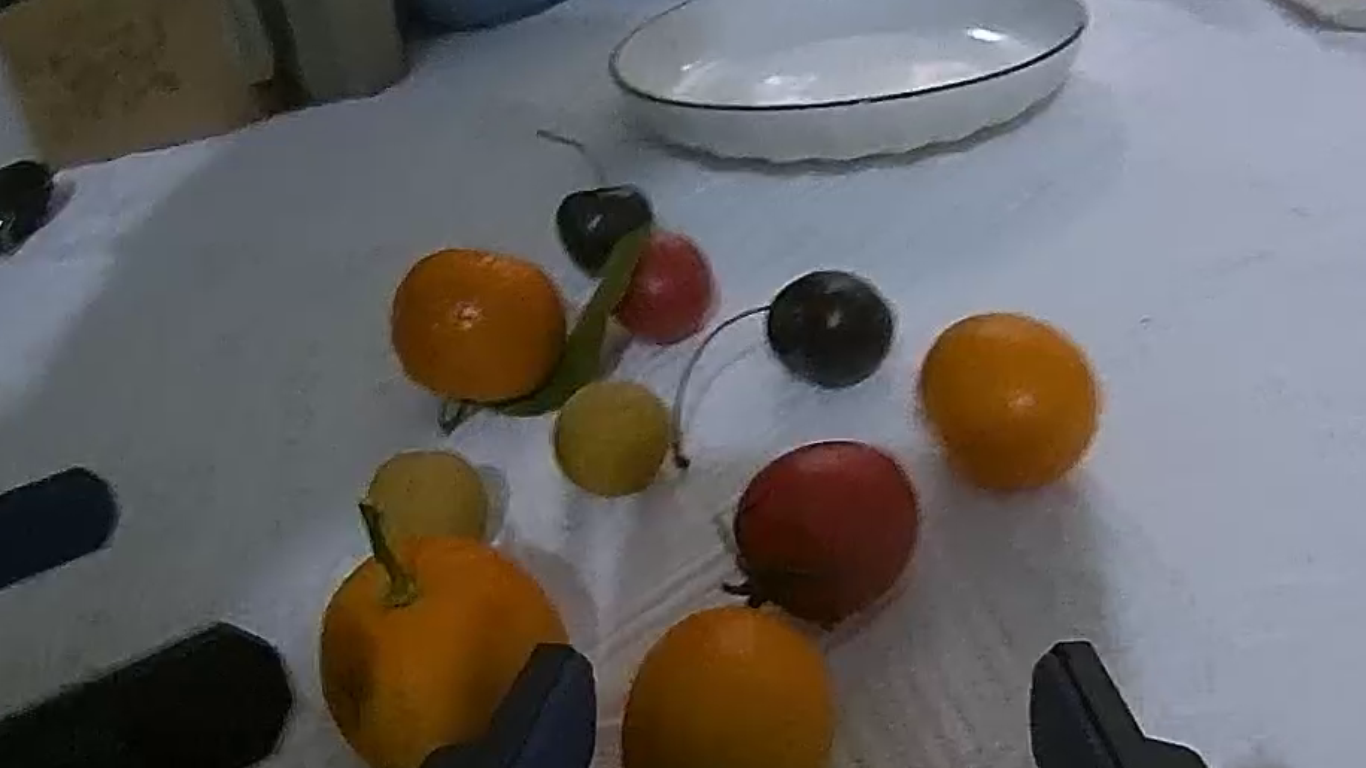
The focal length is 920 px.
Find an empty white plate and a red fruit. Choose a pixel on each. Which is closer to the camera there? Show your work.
Empty white plate: pixel (853, 39), depth ≈ 36.9 cm
Red fruit: pixel (829, 531), depth ≈ 14.8 cm
Depths: 14.8 < 36.9
Answer: red fruit
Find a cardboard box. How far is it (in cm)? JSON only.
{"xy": [123, 54], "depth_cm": 40.9}
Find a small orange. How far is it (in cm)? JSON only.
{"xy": [726, 725], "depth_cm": 11.9}
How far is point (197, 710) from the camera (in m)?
0.085
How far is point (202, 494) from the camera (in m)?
0.210
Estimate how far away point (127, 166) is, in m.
0.448
